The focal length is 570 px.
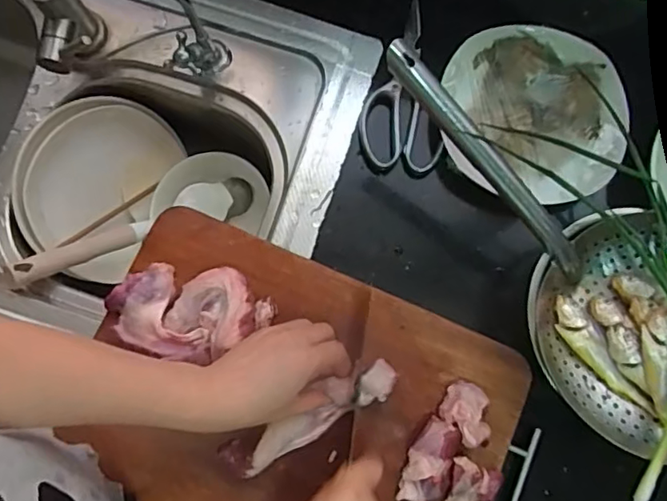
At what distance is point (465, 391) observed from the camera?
522 mm

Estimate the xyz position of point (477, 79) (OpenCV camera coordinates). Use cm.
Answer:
(15.4, -18.3, 60.9)

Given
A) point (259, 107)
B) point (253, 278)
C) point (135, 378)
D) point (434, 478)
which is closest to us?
point (135, 378)

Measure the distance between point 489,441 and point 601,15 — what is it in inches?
17.47

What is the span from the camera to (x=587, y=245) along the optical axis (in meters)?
0.529

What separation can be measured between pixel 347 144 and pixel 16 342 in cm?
37.7

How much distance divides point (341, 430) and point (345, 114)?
0.328 m

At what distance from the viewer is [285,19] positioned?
0.642 meters

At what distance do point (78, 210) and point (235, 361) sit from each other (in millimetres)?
336

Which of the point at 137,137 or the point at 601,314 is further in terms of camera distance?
the point at 137,137

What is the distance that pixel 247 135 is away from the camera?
0.774 meters

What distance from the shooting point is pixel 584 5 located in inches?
22.72

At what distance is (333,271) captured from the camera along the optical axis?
561mm

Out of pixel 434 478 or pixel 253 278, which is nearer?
pixel 434 478

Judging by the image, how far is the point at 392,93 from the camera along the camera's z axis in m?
0.611

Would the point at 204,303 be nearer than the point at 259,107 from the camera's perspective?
Yes

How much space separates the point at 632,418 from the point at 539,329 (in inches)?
4.06

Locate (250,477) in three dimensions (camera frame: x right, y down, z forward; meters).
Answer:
(-0.074, 0.202, 0.507)

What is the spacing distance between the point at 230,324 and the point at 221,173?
281 mm

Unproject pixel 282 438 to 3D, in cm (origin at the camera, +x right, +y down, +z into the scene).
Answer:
(-4.5, 16.7, 50.3)

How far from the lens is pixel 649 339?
1.570 ft

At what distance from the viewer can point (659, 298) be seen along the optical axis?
49.7 cm

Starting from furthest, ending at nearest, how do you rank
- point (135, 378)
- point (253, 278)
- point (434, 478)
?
1. point (253, 278)
2. point (434, 478)
3. point (135, 378)
